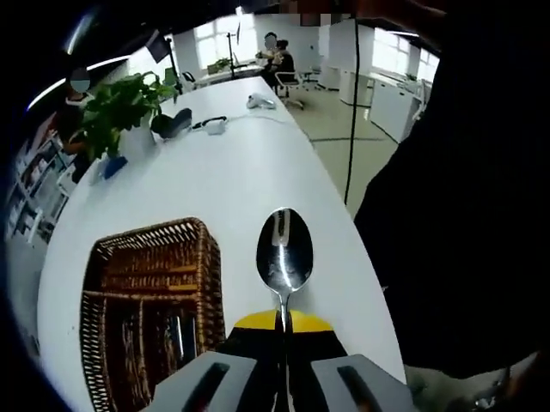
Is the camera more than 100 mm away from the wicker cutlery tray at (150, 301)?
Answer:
Yes
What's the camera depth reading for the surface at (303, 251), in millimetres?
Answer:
126 mm
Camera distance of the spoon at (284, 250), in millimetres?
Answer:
123 mm
